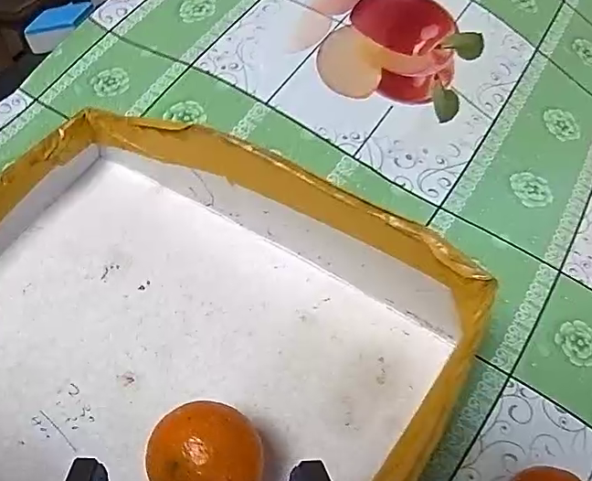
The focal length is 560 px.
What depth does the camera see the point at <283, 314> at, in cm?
20.7 centimetres, roughly.
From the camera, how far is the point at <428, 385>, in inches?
It's 7.5 inches away.
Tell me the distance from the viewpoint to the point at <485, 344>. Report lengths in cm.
Roughly 20.4 centimetres.
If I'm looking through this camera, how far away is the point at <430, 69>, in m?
About 0.280 metres from the camera.
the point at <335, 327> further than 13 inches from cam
No.
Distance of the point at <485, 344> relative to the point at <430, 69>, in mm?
About 148 millimetres.
